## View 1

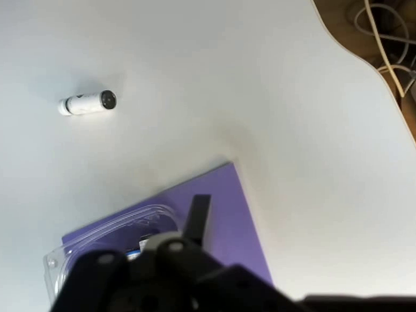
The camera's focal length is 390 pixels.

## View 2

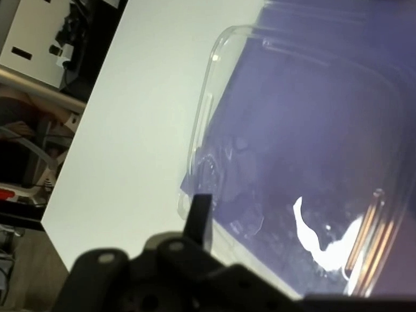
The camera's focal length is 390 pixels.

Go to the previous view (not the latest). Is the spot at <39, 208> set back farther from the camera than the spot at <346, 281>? yes
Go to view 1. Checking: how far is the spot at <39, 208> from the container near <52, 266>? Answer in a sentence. The vector from the spot at <39, 208> to the container near <52, 266> has a length of 87 mm.
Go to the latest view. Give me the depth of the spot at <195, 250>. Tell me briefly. The spot at <195, 250> sits 114 mm from the camera.
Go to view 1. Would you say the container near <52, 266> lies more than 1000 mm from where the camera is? no
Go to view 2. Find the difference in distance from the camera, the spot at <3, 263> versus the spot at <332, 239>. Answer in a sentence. Along the viewing axis, the spot at <3, 263> lies beyond the spot at <332, 239> by 2724 mm.
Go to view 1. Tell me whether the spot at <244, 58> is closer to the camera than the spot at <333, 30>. yes
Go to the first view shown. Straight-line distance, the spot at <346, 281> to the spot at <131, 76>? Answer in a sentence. Measured point to point, the spot at <346, 281> and the spot at <131, 76> are 350 mm apart.
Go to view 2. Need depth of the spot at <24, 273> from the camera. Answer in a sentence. The distance from the camera to the spot at <24, 273> is 2668 mm.
